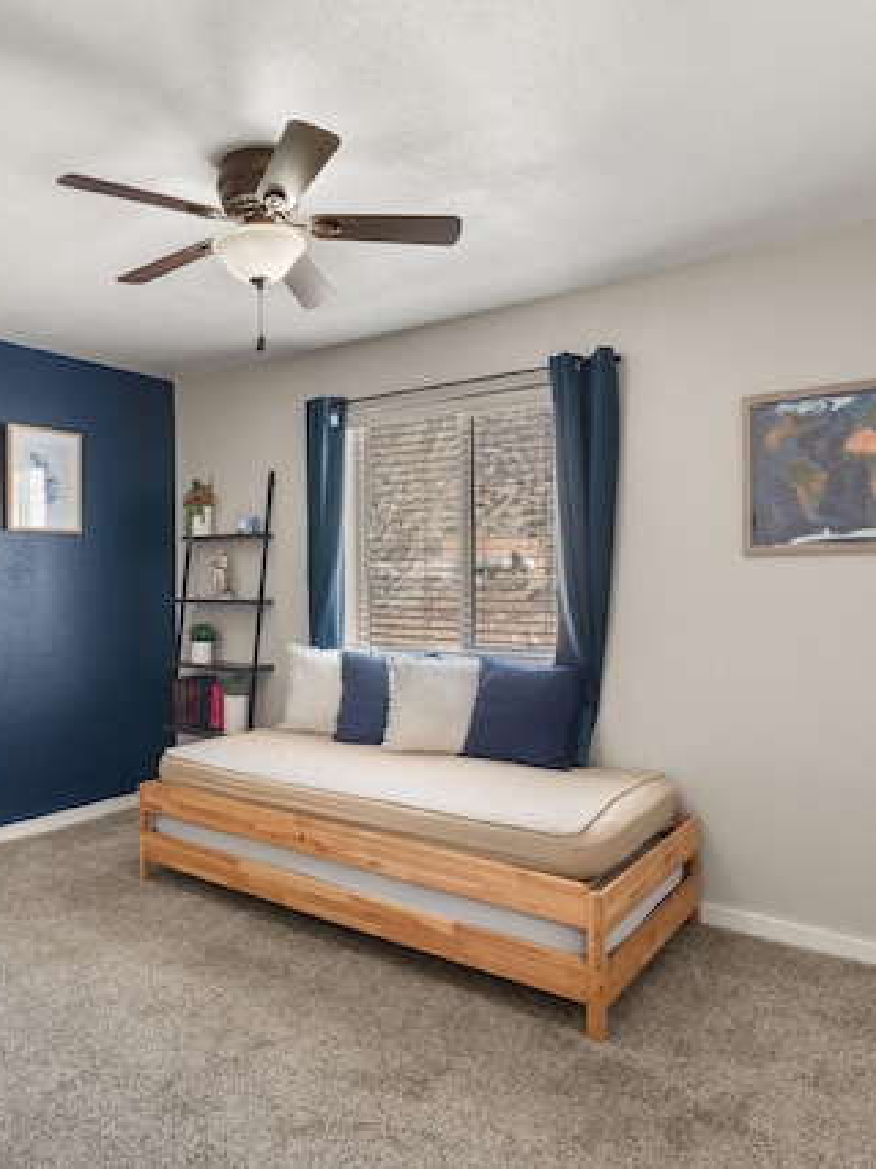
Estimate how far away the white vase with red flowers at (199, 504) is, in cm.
480.1
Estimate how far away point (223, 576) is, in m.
4.816
